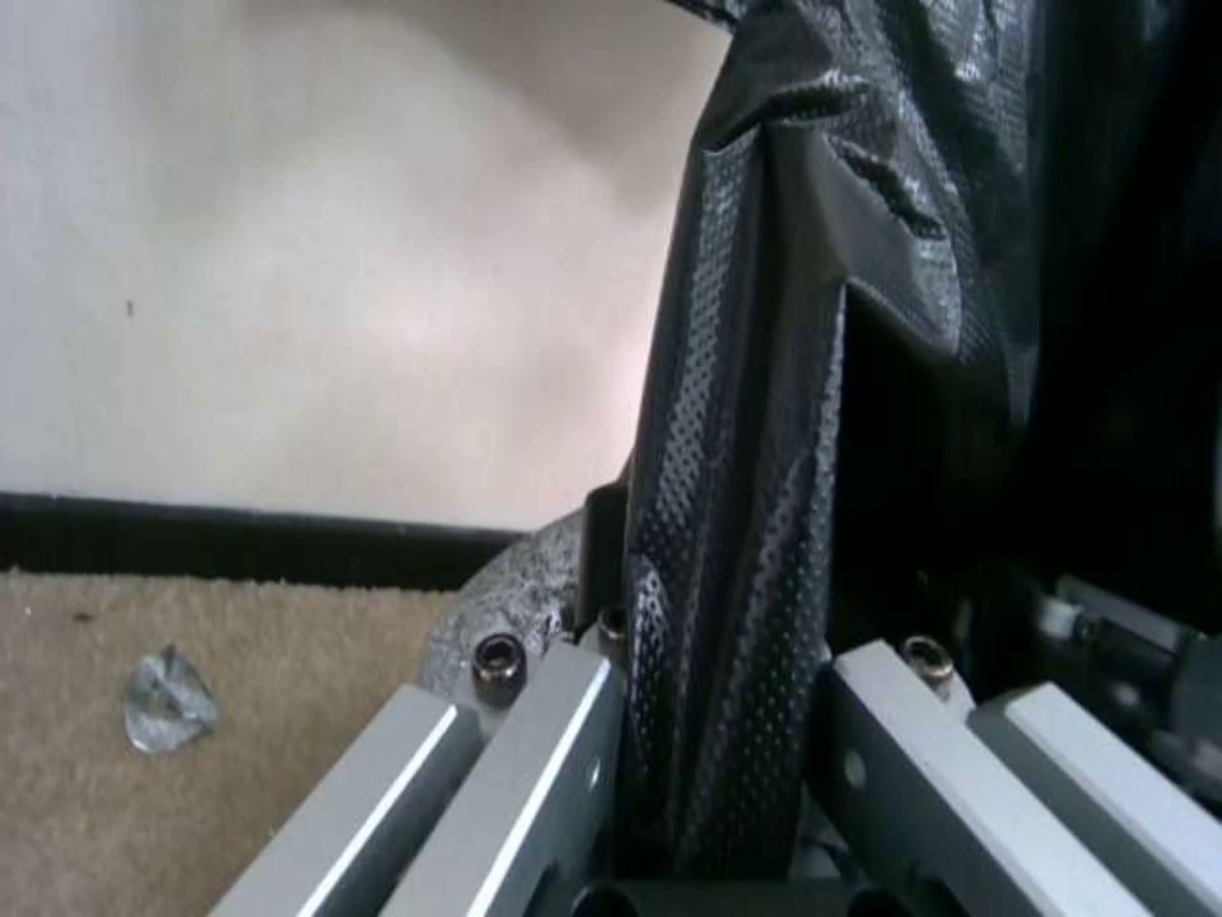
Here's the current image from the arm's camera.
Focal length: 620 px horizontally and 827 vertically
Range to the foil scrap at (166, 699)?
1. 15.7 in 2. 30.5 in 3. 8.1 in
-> 1
